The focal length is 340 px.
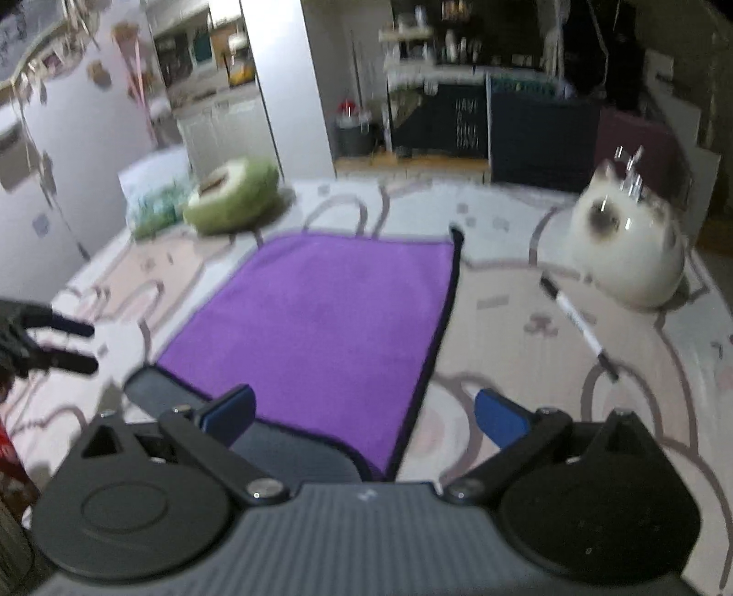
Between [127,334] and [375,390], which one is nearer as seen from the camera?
[375,390]

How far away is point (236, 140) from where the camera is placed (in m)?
2.277

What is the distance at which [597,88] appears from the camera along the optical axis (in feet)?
3.901

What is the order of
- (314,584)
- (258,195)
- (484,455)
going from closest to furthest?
(314,584) < (484,455) < (258,195)

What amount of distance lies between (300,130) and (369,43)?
0.827 meters

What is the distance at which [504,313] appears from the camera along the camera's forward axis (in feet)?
1.087

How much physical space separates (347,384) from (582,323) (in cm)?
24.1

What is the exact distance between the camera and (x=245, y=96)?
1969 mm

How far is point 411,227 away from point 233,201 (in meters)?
0.279

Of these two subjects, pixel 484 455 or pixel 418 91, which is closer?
pixel 484 455

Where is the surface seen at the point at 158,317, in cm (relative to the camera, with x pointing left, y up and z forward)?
(28.9, -0.7, 41.1)

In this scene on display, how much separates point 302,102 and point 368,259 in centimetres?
200.6

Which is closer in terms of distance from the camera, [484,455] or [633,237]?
[484,455]

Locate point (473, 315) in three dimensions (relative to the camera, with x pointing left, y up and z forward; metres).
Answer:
(-0.108, -0.003, 0.335)

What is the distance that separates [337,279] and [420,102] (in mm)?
1882

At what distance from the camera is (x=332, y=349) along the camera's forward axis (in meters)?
0.325

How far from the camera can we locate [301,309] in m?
0.371

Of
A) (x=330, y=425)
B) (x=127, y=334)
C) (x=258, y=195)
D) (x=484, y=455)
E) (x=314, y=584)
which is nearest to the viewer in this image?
(x=314, y=584)

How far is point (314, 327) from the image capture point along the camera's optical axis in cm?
34.9

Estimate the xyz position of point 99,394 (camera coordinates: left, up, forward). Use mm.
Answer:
(336, -104, 321)

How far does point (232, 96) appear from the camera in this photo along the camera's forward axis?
199.3cm

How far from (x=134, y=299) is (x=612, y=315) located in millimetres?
659

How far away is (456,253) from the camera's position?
40.7 centimetres
